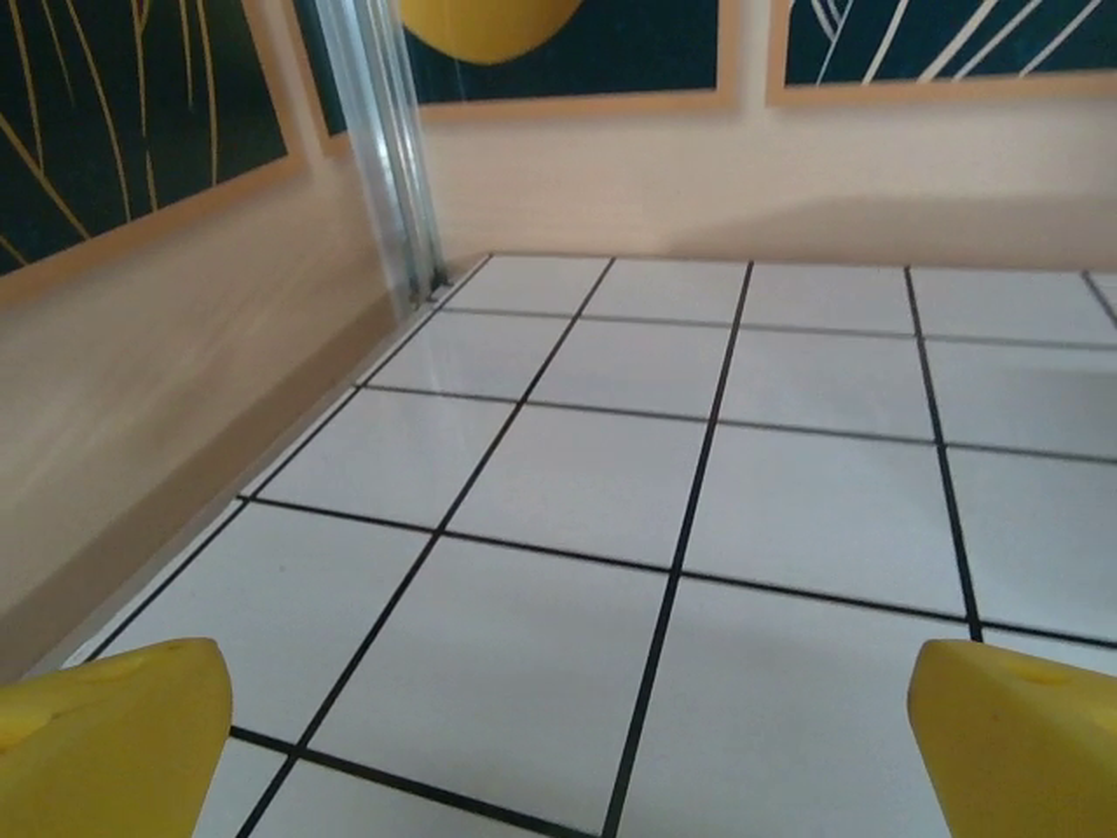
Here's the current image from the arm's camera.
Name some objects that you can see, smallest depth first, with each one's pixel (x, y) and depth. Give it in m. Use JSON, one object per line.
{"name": "framed picture", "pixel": [124, 123], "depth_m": 0.333}
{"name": "framed picture", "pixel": [821, 51], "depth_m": 0.410}
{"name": "silver metal pole", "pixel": [370, 65], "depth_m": 0.473}
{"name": "framed picture", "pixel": [470, 60], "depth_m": 0.476}

